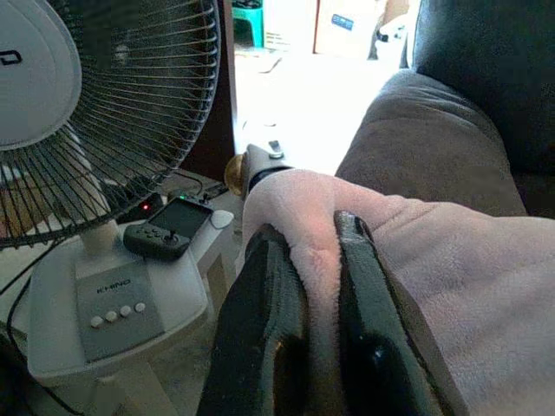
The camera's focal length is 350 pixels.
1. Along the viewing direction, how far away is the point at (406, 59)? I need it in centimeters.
75.4
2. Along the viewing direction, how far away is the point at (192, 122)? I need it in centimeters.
33.3
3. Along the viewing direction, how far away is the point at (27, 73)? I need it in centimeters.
20.0
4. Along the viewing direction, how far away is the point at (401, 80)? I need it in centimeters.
69.6
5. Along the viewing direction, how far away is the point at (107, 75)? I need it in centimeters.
28.3
